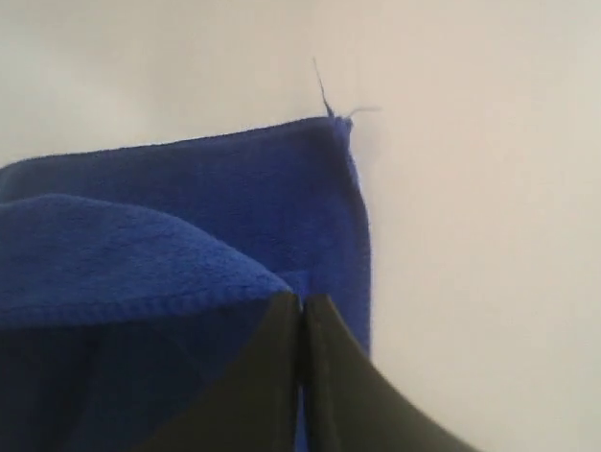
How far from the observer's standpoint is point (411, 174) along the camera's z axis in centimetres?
26.8

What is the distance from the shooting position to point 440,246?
0.836ft

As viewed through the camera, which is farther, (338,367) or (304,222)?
(304,222)

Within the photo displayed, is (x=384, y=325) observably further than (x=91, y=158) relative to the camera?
No

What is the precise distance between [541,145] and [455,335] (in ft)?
0.359

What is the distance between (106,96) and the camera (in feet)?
1.163

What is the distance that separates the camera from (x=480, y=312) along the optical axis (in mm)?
242

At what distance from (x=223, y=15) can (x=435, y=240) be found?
0.221 metres

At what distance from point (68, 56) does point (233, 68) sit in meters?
0.154

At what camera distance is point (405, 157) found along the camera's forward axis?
27.1 centimetres

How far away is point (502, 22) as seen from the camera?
0.887 ft

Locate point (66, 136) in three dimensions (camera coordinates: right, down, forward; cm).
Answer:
(-17.6, -6.7, 35.6)

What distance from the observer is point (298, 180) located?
0.286 meters

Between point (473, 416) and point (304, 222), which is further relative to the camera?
point (304, 222)

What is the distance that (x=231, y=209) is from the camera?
0.962ft

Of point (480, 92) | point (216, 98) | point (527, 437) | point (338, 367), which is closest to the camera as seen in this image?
point (338, 367)

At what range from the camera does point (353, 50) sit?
0.298 metres

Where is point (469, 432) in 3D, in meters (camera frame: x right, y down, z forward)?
(0.080, 0.098, 0.232)

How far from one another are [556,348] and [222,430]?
0.701 feet

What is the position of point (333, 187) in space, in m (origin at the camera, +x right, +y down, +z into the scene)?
(0.019, -0.023, 0.278)

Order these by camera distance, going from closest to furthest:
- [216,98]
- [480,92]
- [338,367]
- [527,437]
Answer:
[338,367]
[527,437]
[480,92]
[216,98]

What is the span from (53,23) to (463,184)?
1.183 ft

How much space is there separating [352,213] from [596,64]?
0.151m
